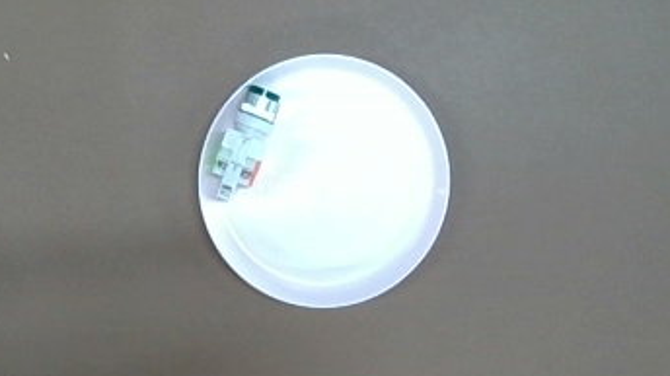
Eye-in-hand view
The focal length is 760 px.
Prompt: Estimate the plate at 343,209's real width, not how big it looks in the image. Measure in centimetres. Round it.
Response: 18 centimetres

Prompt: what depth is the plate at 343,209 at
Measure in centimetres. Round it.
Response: 57 centimetres

